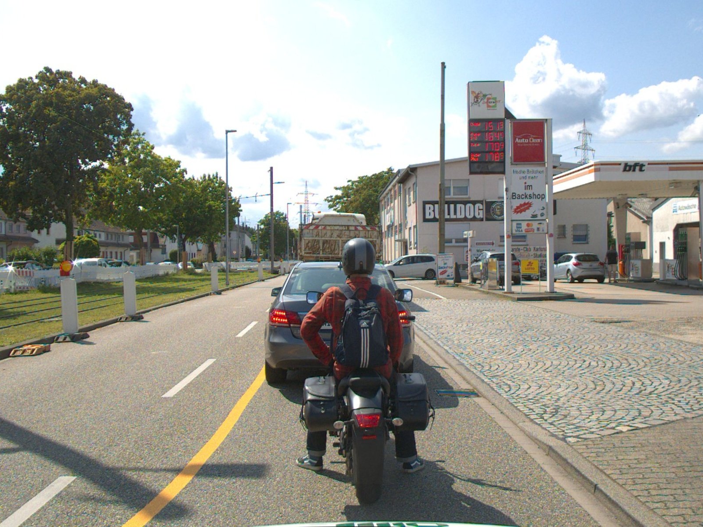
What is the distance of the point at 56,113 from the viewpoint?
3861 cm

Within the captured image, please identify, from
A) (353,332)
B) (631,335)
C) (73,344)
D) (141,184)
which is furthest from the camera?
(141,184)

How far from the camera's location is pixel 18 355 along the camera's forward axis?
475 inches

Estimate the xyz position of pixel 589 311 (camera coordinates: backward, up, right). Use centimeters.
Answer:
(-1828, -119, 614)

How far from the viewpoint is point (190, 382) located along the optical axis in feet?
29.1

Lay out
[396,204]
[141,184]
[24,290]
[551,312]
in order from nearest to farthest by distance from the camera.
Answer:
[551,312] → [24,290] → [141,184] → [396,204]

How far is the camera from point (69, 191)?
39934 mm

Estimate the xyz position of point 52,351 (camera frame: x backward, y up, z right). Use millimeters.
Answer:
(-12669, -1493, -5323)

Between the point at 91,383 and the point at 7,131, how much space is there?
34883 millimetres

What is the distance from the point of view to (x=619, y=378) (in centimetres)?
859

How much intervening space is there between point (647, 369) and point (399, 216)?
181 feet

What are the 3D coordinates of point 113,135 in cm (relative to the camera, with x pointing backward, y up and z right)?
(-4114, 710, -1381)

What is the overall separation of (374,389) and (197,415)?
3.04m

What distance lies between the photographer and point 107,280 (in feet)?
153

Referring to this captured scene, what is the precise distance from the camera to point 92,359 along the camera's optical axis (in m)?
11.3

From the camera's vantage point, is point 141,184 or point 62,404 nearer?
point 62,404

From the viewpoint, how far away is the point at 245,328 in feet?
50.7

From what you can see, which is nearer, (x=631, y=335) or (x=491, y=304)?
(x=631, y=335)

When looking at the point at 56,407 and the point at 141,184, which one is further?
the point at 141,184

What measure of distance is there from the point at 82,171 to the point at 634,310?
3343 cm

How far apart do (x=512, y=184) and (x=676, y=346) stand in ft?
49.9

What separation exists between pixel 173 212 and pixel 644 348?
64888mm

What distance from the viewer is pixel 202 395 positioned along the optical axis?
810 cm
